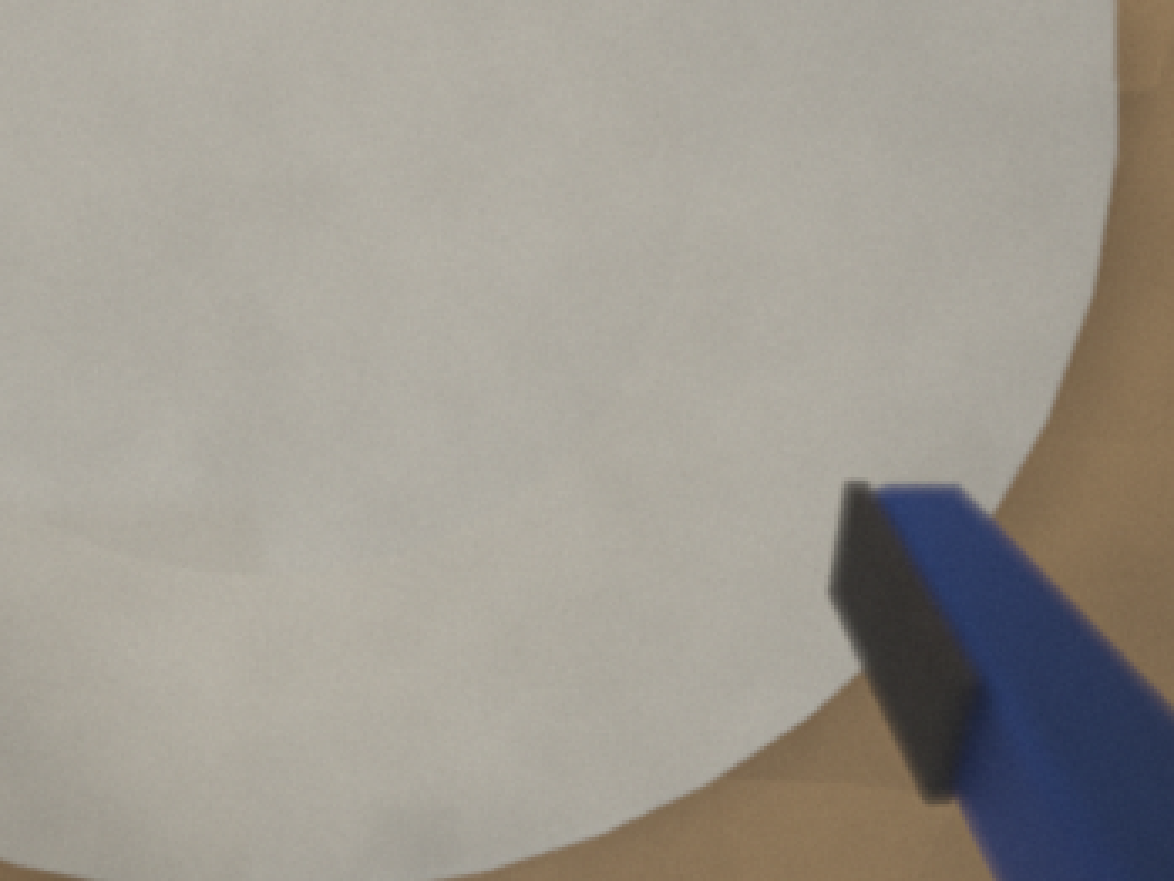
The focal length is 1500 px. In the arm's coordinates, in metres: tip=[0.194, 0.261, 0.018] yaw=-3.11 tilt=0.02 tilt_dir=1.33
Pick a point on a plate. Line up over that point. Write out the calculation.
Plate: pixel (223, 173)
Going straight down, the gripper lands at: (166, 217)
Gap right in the picture: about 0.006 m
Gap up in the picture: about 0.005 m
Picture right, in the arm's axes = (cos(yaw), sin(yaw)) = (cos(-3.11), sin(-3.11)) = (-1.000, -0.032)
Picture up, in the arm's axes = (-sin(yaw), cos(yaw)) = (0.032, -1.000)
Move = gap right * picture right + gap up * picture up = 0.006 * (-1.000, -0.032) + 0.005 * (0.032, -1.000) = (-0.006, -0.005) m
Goal = tip + move = (0.194, 0.261) + (-0.006, -0.005) = (0.188, 0.256) m
Length of the move = sqrt((-0.006)^2 + (-0.005)^2) = 0.008 m
Lined up before the move (within 0.02 m)? 0.008 < 0.02, so yes
